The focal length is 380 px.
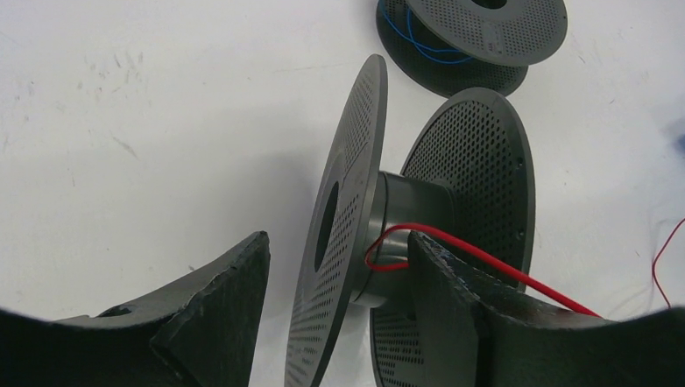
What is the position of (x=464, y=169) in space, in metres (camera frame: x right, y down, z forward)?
(0.067, -0.013, 0.209)

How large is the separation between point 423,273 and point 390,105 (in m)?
0.299

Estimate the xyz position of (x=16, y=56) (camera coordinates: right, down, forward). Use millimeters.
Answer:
(-281, -118, 326)

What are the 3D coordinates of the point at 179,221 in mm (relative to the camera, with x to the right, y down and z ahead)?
(-131, 23, 305)

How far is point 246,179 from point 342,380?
18.0 centimetres

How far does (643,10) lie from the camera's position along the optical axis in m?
0.561

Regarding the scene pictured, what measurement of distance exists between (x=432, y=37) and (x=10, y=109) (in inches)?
15.72

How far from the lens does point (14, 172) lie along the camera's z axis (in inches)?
11.48

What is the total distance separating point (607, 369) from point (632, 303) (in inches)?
16.90

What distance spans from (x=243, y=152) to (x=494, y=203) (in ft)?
0.751

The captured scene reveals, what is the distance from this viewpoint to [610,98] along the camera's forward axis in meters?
0.475

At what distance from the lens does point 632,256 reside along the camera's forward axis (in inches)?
15.44

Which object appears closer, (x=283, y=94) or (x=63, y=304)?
(x=63, y=304)

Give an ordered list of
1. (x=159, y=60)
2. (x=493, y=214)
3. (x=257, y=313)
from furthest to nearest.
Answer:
1. (x=159, y=60)
2. (x=493, y=214)
3. (x=257, y=313)

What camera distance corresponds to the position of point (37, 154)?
30.0 centimetres

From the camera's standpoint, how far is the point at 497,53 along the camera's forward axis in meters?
0.360

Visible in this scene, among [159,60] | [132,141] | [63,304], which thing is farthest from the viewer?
[159,60]

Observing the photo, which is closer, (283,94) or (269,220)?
(269,220)

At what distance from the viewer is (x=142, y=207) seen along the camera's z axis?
11.93 inches

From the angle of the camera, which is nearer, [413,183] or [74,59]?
[413,183]

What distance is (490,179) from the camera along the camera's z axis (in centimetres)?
18.5

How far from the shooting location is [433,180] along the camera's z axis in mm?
240

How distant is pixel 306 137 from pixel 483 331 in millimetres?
305
